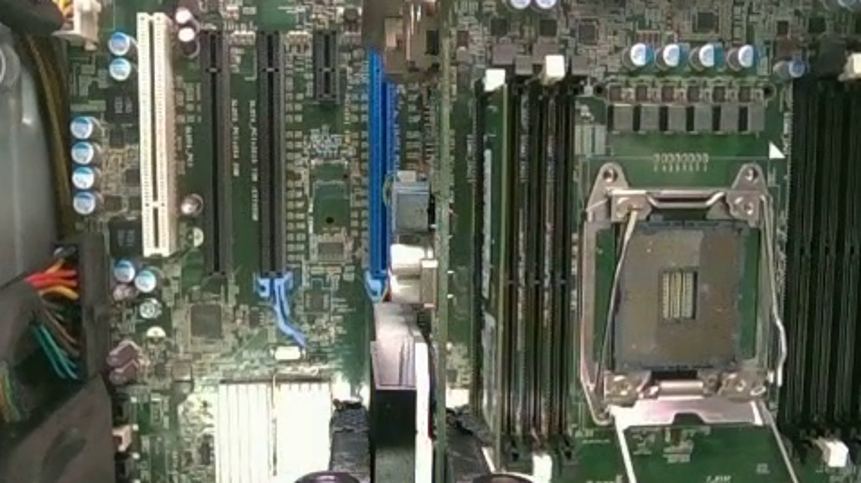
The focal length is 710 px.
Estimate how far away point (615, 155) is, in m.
0.271
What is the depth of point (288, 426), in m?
0.272
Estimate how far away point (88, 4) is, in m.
0.244
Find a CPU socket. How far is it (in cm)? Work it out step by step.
Pixel: (680, 333)
Opposite edges: (682, 187), (682, 413)
Apparent span = 413 − 187 = 226 px
Real span ≈ 8.7 cm
Depth = focal length × real span / apparent span = 710 × 8.7 / 226 = 27.3 cm
